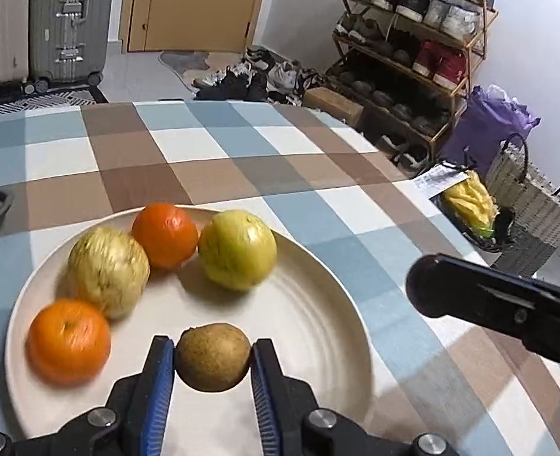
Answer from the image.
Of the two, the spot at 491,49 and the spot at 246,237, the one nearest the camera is the spot at 246,237.
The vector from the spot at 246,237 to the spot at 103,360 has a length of 10.5 centimeters.
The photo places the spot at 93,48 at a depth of 133.0 centimeters.
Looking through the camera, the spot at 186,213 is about 22.2 centimeters away.
